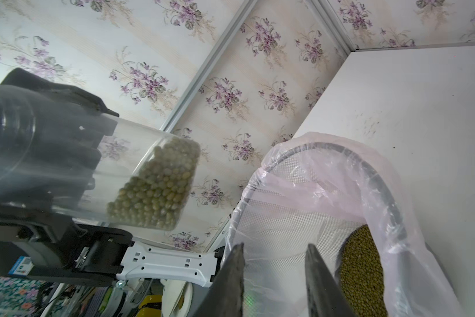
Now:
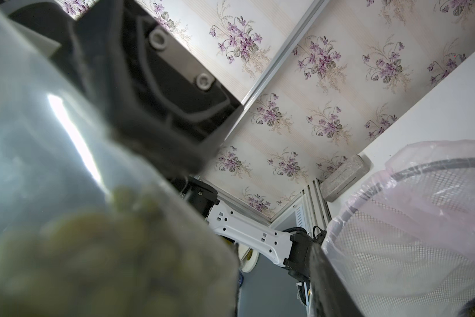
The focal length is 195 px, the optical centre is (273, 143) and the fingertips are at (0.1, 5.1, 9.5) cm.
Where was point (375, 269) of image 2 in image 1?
[271, 240]
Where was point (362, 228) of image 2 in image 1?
[256, 212]
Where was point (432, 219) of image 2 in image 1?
[294, 192]
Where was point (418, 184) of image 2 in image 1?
[278, 170]
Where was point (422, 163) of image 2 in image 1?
[276, 156]
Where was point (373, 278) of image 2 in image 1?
[271, 247]
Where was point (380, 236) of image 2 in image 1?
[270, 215]
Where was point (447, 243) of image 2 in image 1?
[306, 205]
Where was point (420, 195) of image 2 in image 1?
[282, 177]
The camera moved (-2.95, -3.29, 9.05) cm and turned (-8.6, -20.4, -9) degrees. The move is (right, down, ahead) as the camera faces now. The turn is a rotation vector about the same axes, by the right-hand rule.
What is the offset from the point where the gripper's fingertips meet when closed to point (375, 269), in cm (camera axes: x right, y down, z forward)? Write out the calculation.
Match in image 1: (271, 240)
Lens distortion: small
With the camera's turn undone = (271, 240) rotated by (8.6, 20.4, 9) degrees = (328, 213)
Parallax in y = 213 − 269 = -56 px
Pixels from centre = 213 − 143 = 70 px
Depth = (focal length × move down − pixels from centre × move ahead) / parallax = (195 × (-3.29) − 70 × 9.05) / (-56) = (-641.55 − 633.5) / (-56) = -1275.05 / (-56) = 22.8 cm
Right of the camera ≈ 11.9 cm
Down from the camera ≈ 13.6 cm
Offset = (right, down, depth) − fingertips = (11.9, 13.6, 22.8) − (0.1, 5.1, 9.5) = (11.8, 8.5, 13.3) cm
Is that point where the fingertips would close? no
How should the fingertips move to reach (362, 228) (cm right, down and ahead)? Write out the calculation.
Match in image 1: (256, 212)
Lens distortion: small
With the camera's turn undone = (256, 212) rotated by (8.6, 20.4, 9) degrees = (318, 184)
Parallax in x = 318 − 362 = -44 px
Pixels from centre = 318 − 273 = 45 px
Depth = (focal length × move right − pixels from centre × move ahead) / parallax = (195 × (-2.95) − 45 × 9.05) / (-44) = (-575.25 − 407.25) / (-44) = -982.5 / (-44) = 22.3 cm
Right of the camera ≈ 10.2 cm
Down from the camera ≈ 9.0 cm
Offset = (right, down, depth) − fingertips = (10.2, 9.0, 22.3) − (0.1, 5.1, 9.5) = (10.1, 3.9, 12.8) cm
Is that point where the fingertips would close? no
